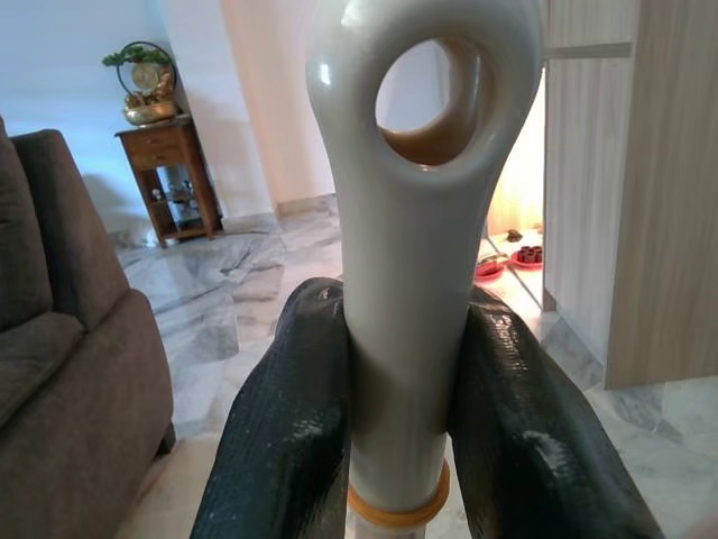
Query: distance camera point (491, 352)
A rough figure will do. Answer in a sentence.
Result: Point (491, 352) lies at roughly 7 centimetres from the camera.
Query: Let me know the depth of point (422, 518). A rough figure will do. Answer in a sentence.
Result: Point (422, 518) lies at roughly 10 centimetres from the camera.
Query: Give me the range from the camera to point (73, 417). A rough figure will do. Answer in a sentence.
Result: The scene depth at point (73, 417) is 81 centimetres.
